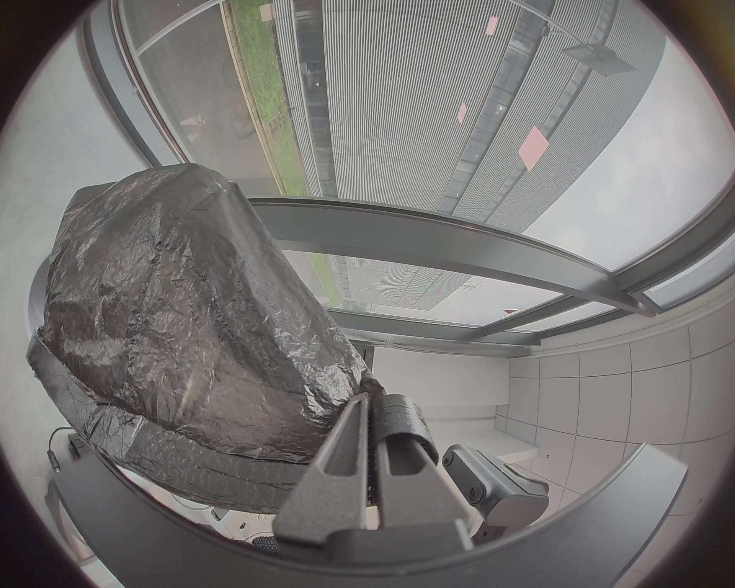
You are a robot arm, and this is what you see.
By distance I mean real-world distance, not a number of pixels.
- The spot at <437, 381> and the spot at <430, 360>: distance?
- 0.32 meters.
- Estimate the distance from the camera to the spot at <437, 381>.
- 2.48 meters.
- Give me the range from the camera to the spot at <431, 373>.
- 2.48 meters.
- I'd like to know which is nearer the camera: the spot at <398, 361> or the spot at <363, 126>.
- The spot at <363, 126>.
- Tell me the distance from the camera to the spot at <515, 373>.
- 2.54 meters.
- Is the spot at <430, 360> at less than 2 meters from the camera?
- No.
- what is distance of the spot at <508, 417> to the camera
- 2.49 meters.
